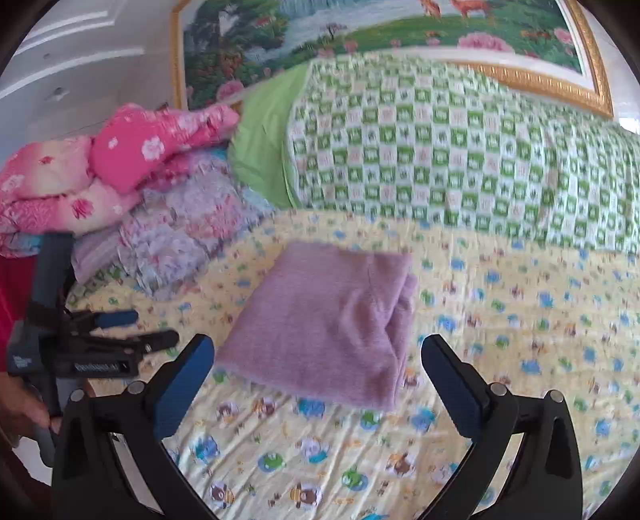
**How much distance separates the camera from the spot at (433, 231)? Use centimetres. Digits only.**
51.3

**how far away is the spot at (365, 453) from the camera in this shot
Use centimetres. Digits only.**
19.6

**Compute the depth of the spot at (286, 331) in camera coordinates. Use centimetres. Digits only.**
29.9

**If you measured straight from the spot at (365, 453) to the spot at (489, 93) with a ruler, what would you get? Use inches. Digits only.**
26.7

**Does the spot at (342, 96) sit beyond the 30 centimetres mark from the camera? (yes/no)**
Yes

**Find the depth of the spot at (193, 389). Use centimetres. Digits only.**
7.8

